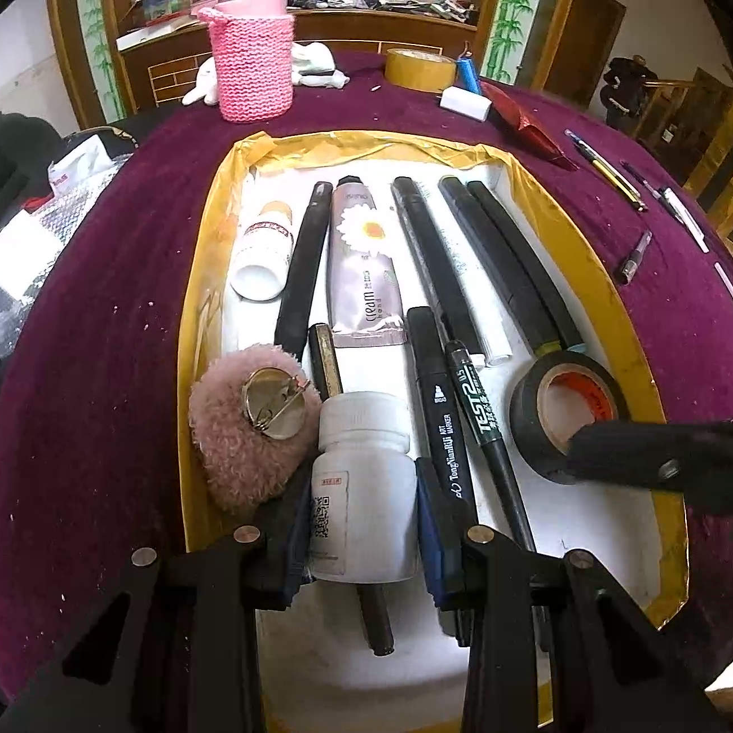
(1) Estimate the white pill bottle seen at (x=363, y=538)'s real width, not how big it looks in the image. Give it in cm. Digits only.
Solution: 3.0
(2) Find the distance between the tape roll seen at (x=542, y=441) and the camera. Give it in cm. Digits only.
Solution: 12.4
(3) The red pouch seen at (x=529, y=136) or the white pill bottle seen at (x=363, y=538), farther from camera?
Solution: red pouch
